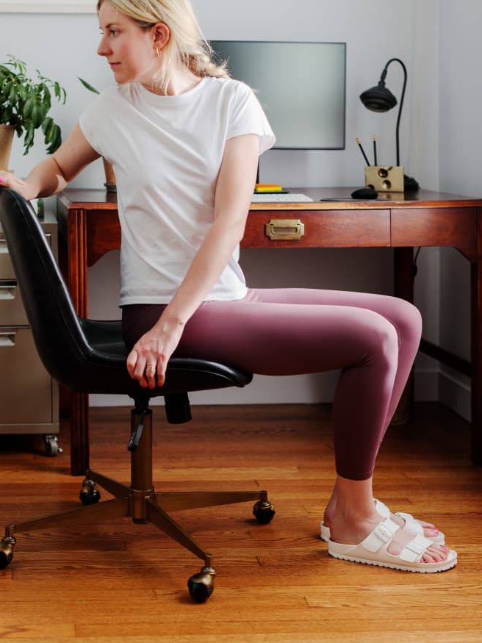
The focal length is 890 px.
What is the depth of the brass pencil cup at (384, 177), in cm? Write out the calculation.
Opposite edges: (364, 179), (404, 179)
Physical size ≈ 11.9 cm
Size in the image = 404 − 364 = 40 px
Depth = focal length × physical size / size in the image = 890 × 11.9 / 40 = 264.8 cm
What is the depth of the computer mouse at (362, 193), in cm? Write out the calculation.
Opposite edges: (351, 194), (378, 194)
Physical size ≈ 7.3 cm
Size in the image = 378 − 351 = 27 px
Depth = focal length × physical size / size in the image = 890 × 7.3 / 27 = 240.6 cm
